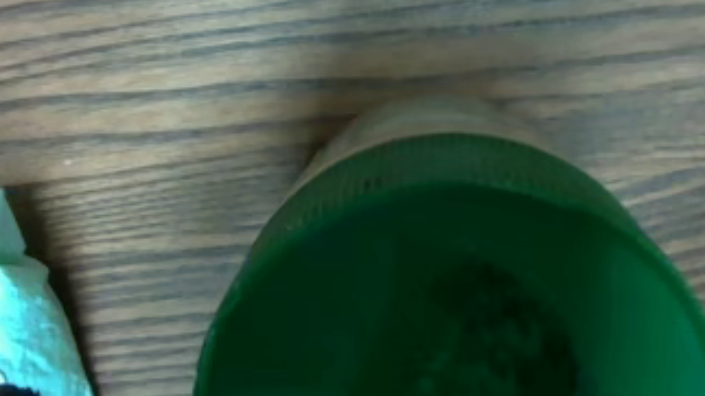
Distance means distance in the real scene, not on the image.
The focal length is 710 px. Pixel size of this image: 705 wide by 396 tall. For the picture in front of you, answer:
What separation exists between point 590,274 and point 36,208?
14.1cm

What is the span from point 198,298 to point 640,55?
0.118 metres

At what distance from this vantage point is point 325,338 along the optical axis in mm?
81

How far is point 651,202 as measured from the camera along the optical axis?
0.162 meters

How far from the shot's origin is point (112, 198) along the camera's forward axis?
0.172 metres

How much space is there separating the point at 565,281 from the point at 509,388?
0.54 inches

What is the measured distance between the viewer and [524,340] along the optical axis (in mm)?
79

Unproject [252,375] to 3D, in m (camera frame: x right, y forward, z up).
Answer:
(-0.011, 0.082, -0.020)

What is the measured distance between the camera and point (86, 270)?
17.8 cm

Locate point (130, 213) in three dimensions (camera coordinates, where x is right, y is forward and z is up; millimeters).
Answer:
(-53, 173, -3)

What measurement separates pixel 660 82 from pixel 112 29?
0.124m

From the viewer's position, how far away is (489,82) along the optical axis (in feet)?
0.519

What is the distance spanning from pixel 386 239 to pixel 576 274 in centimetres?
2.1

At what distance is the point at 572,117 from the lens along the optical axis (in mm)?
159

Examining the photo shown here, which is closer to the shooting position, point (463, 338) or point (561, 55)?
point (463, 338)

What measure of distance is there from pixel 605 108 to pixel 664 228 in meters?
0.032

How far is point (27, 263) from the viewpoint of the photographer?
163mm

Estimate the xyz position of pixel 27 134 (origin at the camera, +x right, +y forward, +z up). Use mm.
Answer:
(-76, 170, 15)

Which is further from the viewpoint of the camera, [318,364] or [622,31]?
[622,31]

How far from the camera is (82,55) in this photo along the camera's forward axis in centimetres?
16.5

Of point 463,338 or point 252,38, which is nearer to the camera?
point 463,338
